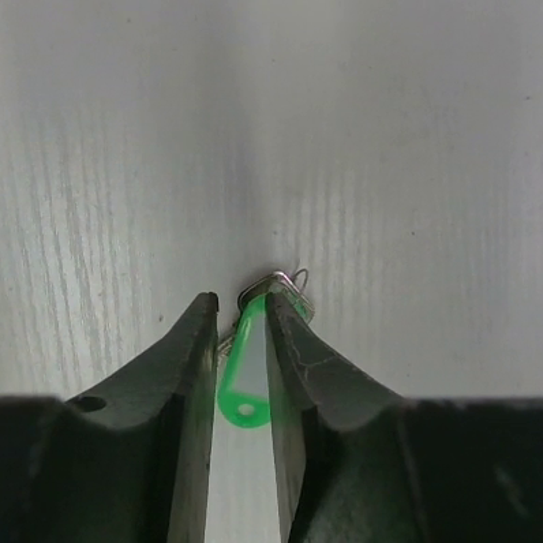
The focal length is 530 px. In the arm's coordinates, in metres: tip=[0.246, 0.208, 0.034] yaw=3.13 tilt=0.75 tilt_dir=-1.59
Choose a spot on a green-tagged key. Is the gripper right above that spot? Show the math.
Green-tagged key: pixel (243, 393)
Going straight down, the gripper lands at: (241, 281)
Offset right in the image ≈ 0.000 m
Offset up in the image ≈ -0.039 m
Image right, in the arm's axes = (cos(yaw), sin(yaw)) = (cos(3.13), sin(3.13)) = (-1.000, 0.012)
Image up, in the arm's axes = (-sin(yaw), cos(yaw)) = (-0.012, -1.000)
Move = offset right * image right + offset up * image up = 0.000 * (-1.000, 0.012) + (-0.039) * (-0.012, -1.000) = (0.000, 0.039) m
New position = tip + move = (0.246, 0.208) + (0.000, 0.039) = (0.246, 0.247) m
Length of the move = sqrt(0.000^2 + 0.039^2) = 0.039 m
Lined up (within 0.02 m)? 0.039 >= 0.02, so no
